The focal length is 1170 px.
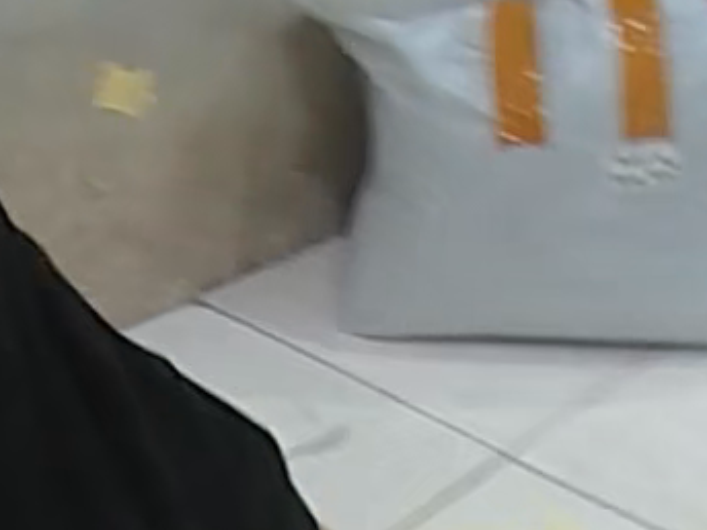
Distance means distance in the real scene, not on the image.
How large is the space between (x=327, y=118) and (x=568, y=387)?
327 mm

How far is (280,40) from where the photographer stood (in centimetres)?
101.4

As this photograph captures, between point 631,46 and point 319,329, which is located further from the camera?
point 319,329

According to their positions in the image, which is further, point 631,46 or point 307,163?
point 307,163

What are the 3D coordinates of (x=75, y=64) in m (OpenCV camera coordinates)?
(-0.209, -0.156, 0.952)

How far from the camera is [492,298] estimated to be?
102.5 centimetres

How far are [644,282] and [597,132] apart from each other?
14.6 centimetres

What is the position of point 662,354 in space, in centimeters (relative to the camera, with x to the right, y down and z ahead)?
(27.5, 8.1, 103.0)

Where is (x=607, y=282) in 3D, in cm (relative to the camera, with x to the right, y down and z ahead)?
(21.9, 1.6, 100.2)

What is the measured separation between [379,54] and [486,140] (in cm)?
11.3

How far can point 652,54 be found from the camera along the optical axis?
93.2 cm

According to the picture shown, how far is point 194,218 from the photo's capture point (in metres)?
1.134

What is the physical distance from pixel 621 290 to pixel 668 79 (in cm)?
19.4

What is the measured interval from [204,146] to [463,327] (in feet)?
0.928

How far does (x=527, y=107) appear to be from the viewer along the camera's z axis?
37.74 inches

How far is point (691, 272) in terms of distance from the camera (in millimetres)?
996

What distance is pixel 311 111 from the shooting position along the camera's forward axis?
1083 mm

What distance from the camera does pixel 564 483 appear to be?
2.896 ft

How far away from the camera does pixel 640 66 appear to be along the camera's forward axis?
93.3 cm

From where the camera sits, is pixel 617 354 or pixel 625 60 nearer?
pixel 625 60

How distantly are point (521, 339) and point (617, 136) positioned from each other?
0.683 feet
